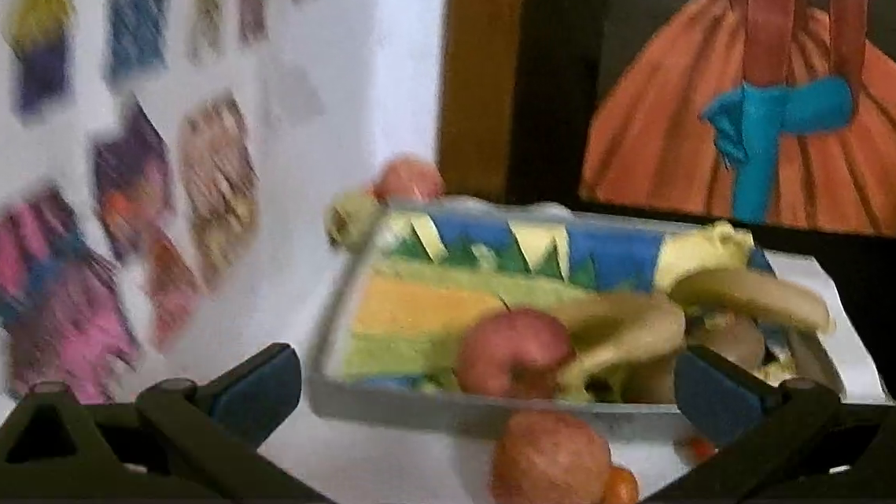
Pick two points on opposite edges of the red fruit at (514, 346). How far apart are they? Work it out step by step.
Physical size ≈ 5.2 cm
Opposite edges: (513, 396), (515, 308)
Size in the image = √((515 − 513)² + (396 − 308)²) = 88 px
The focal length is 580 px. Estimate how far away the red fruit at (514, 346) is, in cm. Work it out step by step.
Depth = focal length × physical size / size in the image = 580 × 5.2 / 88 = 34.3 cm
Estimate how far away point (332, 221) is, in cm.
51.3
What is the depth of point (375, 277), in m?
0.489
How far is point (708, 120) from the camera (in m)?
0.807
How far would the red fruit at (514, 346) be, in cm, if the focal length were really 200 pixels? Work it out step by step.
Depth = focal length × physical size / size in the image = 200 × 5.2 / 88 = 11.8 cm
